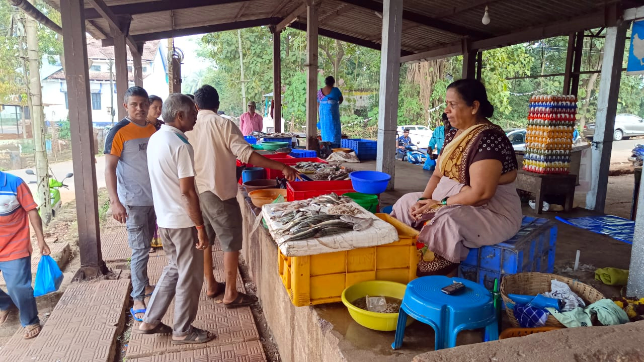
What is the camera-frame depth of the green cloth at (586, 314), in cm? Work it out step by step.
Edges: (554, 317), (624, 310)
Physical span across the view ≈ 33.4 cm
Apparent span = sqrt((624 - 554)^2 + (317 - 310)^2) = 70 px
Focal length ≈ 400 px
Depth = focal length * physical span / apparent span = 400 * 33.4 / 70 = 190.9 cm
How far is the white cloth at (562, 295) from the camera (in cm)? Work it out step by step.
Edges: (552, 279), (582, 307)
Physical span across the view ≈ 22.3 cm
Apparent span = sqrt((582 - 552)^2 + (307 - 279)^2) = 41 px
Depth = focal length * physical span / apparent span = 400 * 22.3 / 41 = 217.6 cm
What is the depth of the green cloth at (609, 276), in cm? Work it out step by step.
Edges: (594, 274), (628, 278)
Physical span across the view ≈ 25.3 cm
Apparent span = sqrt((628 - 594)^2 + (278 - 274)^2) = 34 px
Depth = focal length * physical span / apparent span = 400 * 25.3 / 34 = 297.6 cm
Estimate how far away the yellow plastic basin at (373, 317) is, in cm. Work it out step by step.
Edges: (341, 296), (404, 296)
Physical span across the view ≈ 34.0 cm
Apparent span = 404 - 341 = 63 px
Depth = focal length * physical span / apparent span = 400 * 34.0 / 63 = 215.9 cm
